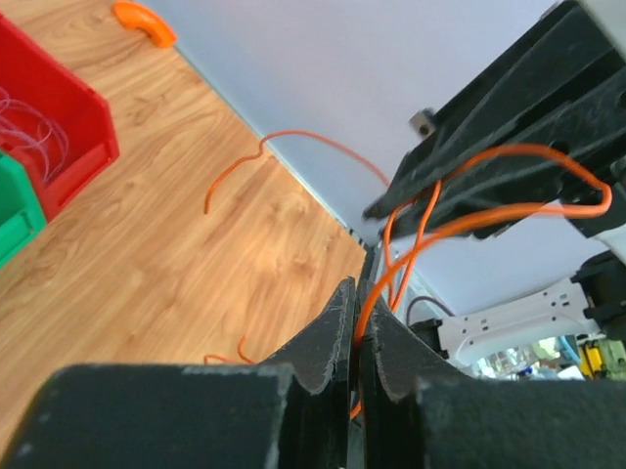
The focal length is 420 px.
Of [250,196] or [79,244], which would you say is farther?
[250,196]

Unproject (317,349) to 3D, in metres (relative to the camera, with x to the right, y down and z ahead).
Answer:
(0.001, 0.023, 0.086)

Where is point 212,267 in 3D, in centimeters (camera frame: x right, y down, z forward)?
(-12.5, 4.2, 55.2)

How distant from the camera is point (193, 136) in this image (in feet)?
2.073

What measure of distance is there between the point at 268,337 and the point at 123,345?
18.3 centimetres

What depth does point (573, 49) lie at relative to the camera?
0.158 m

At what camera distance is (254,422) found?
0.106ft

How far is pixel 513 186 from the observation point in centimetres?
18.3

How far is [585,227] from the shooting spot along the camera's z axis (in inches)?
11.70

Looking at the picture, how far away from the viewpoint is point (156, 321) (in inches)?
18.44

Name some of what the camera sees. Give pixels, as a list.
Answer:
- orange cable (605, 204)

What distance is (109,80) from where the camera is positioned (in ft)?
1.867

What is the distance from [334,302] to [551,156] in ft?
0.370

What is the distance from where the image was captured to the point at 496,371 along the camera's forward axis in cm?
93.7

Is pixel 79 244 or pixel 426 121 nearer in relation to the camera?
pixel 426 121

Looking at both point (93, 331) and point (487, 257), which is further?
point (487, 257)

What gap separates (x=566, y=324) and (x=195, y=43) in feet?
2.399

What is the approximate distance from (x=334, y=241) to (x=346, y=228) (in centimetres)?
6.5
